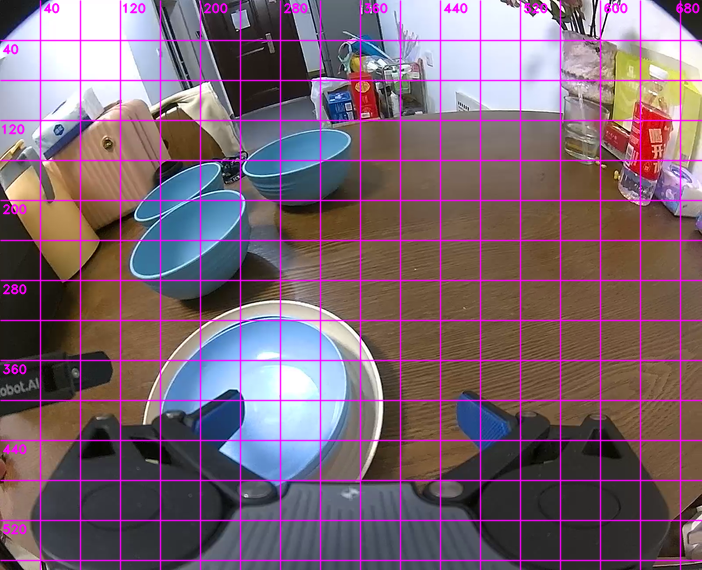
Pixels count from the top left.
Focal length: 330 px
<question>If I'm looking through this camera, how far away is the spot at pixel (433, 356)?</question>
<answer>Roughly 25.8 centimeters.</answer>
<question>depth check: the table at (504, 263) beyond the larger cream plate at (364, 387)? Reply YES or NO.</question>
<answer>YES.</answer>
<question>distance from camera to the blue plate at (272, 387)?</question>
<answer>Roughly 25.0 centimeters.</answer>
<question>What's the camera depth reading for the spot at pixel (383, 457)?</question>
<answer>Roughly 21.5 centimeters.</answer>
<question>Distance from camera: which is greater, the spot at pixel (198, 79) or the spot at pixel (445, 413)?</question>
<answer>The spot at pixel (198, 79).</answer>
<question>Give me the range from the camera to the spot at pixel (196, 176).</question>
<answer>Roughly 46.0 centimeters.</answer>
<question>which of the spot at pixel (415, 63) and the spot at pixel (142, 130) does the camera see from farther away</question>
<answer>The spot at pixel (415, 63).</answer>
